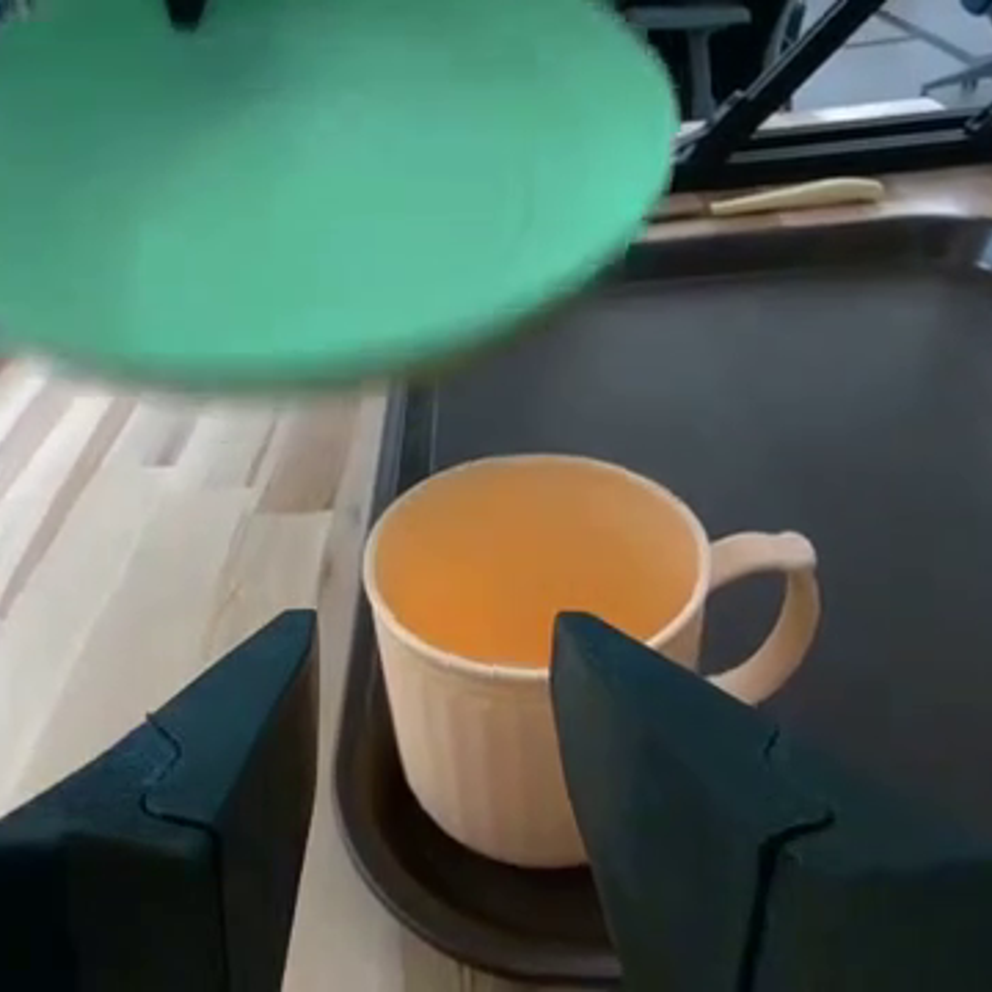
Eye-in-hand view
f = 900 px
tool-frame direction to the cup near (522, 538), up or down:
down
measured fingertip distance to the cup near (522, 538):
16 cm
